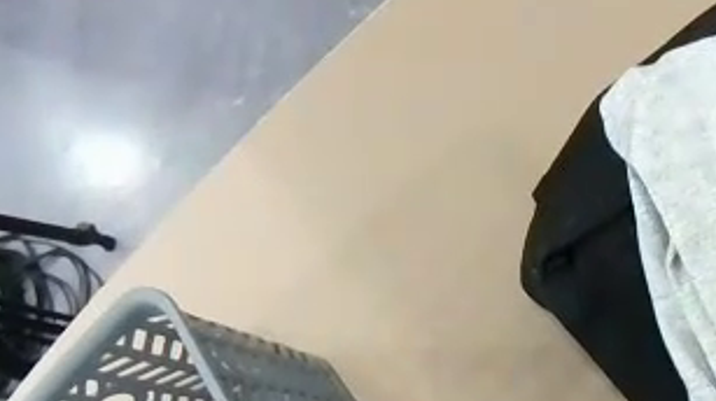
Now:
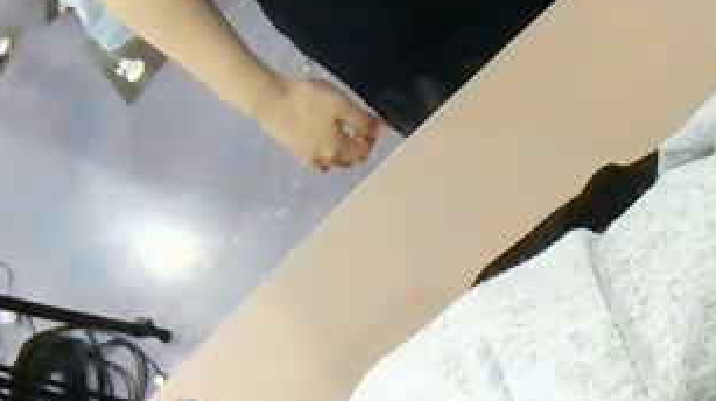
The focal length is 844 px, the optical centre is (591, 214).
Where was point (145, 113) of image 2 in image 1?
[91, 1]
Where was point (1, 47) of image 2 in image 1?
out of view
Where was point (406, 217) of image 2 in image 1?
[454, 40]
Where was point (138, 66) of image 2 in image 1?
out of view
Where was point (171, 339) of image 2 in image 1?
[115, 246]
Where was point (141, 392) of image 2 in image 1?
[83, 308]
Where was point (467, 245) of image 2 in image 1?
[544, 75]
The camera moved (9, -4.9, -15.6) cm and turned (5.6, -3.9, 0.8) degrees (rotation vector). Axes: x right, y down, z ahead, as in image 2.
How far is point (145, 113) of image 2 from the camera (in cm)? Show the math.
Match in image 1: (91, 1)
Lens distortion: too large to triangulate
Depth by eye ≈ 198.2 cm
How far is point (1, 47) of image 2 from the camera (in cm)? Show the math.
Match in image 1: out of view, so can't triangulate
Depth by eye ≈ 231.9 cm
